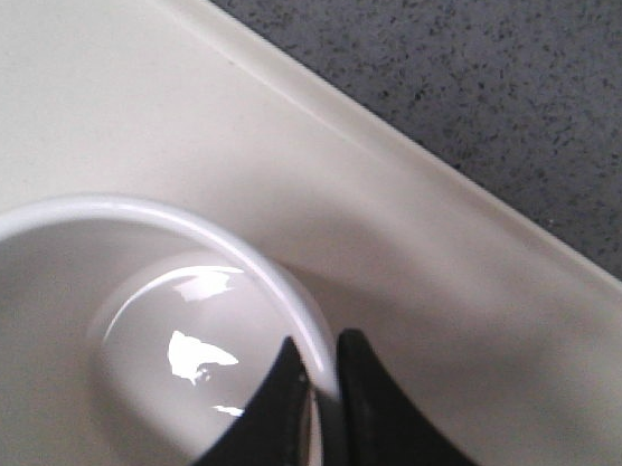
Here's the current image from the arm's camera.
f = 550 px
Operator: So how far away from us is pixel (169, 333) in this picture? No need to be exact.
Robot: 16cm
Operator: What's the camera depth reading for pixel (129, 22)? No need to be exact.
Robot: 20cm
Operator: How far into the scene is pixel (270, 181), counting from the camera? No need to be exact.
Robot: 19cm
